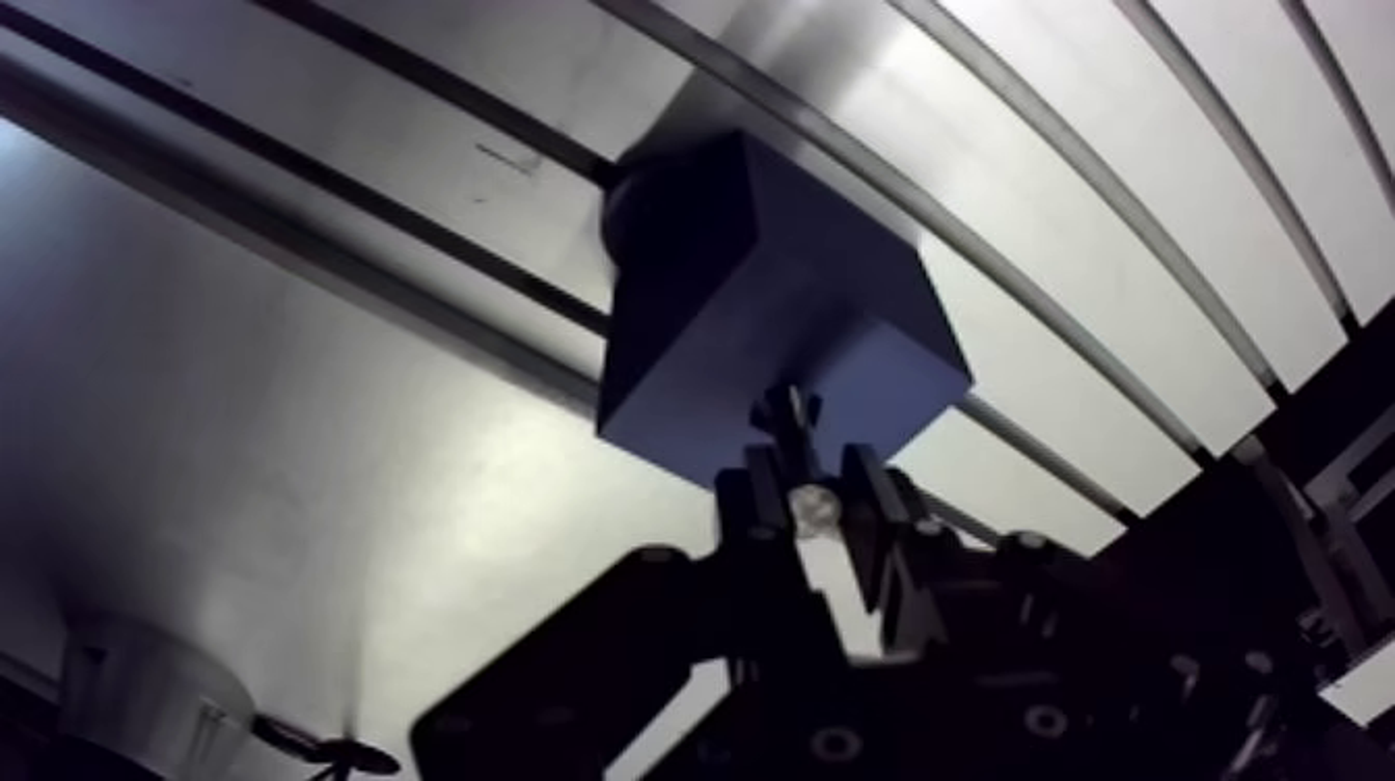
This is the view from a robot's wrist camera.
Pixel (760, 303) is 7 centimetres above the counter.
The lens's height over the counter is 22 centimetres.
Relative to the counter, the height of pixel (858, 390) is 7 centimetres.
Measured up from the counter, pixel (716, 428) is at 6 centimetres.
